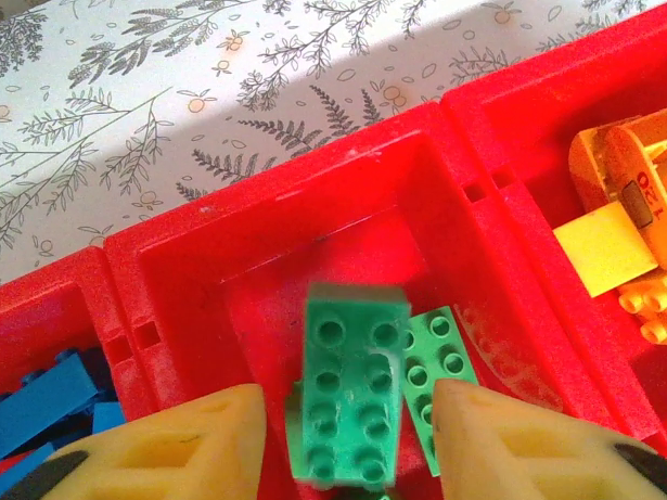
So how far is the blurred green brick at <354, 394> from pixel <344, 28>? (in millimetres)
Approximately 205mm.
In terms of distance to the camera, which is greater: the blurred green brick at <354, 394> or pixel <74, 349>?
That would be pixel <74, 349>.
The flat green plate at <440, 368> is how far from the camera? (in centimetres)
That's 17.8cm.
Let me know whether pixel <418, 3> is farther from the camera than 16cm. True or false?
true
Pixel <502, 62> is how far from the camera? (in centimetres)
22.9cm or so.
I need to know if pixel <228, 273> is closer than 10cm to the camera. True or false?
false
